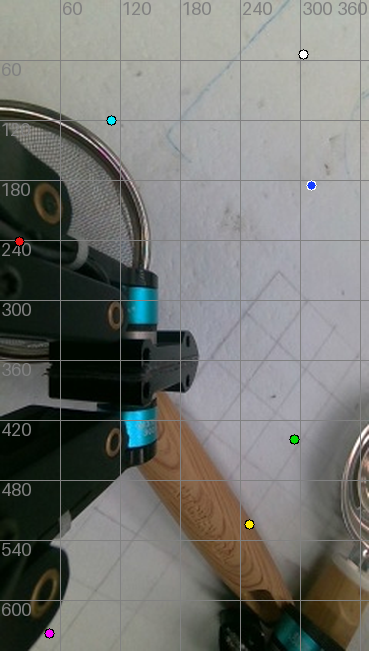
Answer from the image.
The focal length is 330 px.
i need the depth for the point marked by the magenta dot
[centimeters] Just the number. 11.9
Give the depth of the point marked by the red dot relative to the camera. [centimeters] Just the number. 5.0
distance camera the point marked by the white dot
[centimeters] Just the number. 14.6
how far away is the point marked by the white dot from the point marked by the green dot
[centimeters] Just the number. 17.1
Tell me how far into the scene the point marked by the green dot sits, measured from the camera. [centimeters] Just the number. 14.9
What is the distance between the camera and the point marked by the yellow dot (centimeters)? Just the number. 12.6
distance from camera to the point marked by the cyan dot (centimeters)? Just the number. 12.1
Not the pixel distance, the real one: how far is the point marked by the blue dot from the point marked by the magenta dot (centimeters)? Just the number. 20.5
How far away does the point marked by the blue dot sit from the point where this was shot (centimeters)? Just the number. 14.9
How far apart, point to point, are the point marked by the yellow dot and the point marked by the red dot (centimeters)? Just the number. 12.6
